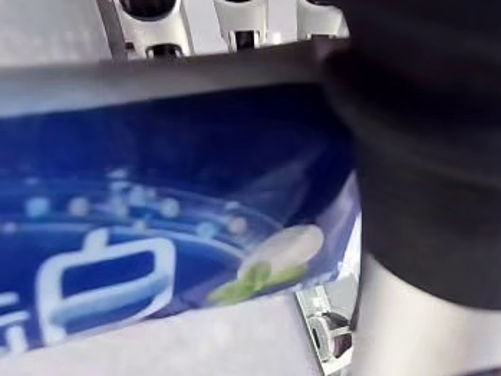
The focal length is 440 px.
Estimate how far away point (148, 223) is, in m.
0.08
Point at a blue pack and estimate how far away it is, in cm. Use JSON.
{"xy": [13, 210], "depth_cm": 6.9}
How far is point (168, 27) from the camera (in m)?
0.12
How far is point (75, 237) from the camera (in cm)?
7.3
